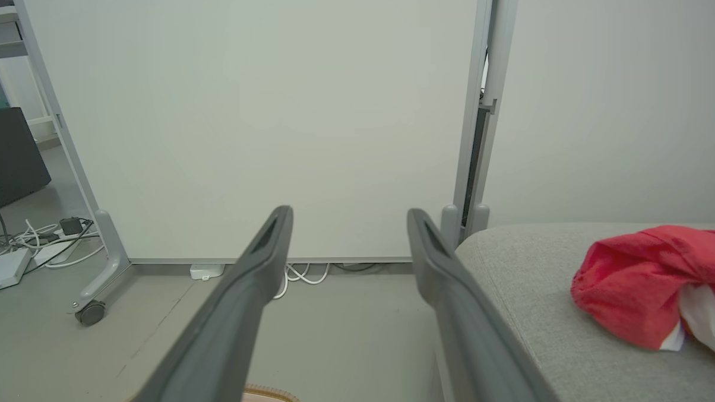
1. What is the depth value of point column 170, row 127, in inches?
26.4in or so.
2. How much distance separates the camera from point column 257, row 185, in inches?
Somewhere near 28.9in.
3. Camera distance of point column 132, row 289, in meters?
0.834m from the camera.
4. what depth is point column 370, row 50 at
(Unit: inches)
Around 23.5in.
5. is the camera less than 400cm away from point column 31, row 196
Yes.
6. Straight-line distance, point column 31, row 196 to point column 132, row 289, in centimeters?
It comes to 142.7cm.
